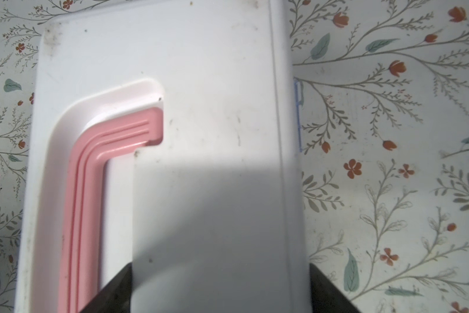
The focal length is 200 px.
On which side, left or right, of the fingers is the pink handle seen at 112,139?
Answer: left
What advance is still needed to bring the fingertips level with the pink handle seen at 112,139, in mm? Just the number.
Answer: 32
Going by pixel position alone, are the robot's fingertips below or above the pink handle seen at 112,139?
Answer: below
